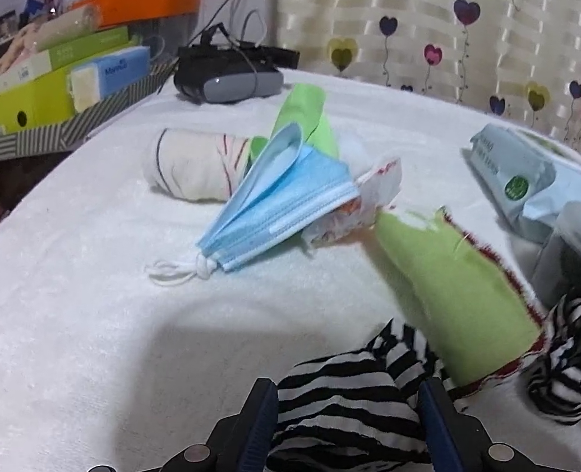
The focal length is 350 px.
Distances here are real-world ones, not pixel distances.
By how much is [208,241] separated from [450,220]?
136mm

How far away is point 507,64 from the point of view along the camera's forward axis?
22.83 inches

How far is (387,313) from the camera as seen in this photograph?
170 mm

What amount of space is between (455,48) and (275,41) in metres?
0.393

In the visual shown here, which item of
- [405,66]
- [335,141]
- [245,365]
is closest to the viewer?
[245,365]

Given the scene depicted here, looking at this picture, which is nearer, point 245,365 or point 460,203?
point 245,365

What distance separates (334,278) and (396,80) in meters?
0.638

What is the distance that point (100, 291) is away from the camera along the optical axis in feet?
0.578

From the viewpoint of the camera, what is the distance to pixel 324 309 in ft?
0.562

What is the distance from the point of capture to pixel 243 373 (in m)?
0.142

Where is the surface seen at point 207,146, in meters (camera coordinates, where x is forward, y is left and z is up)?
(0.223, 0.056, 0.061)

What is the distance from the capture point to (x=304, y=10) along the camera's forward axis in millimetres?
563

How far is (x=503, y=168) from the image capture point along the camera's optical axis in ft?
0.851

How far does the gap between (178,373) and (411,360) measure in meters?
0.100

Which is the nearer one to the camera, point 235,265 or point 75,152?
point 235,265

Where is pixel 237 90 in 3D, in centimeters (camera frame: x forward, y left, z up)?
(42.0, 7.3, 19.0)

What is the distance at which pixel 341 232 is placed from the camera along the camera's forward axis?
0.635ft
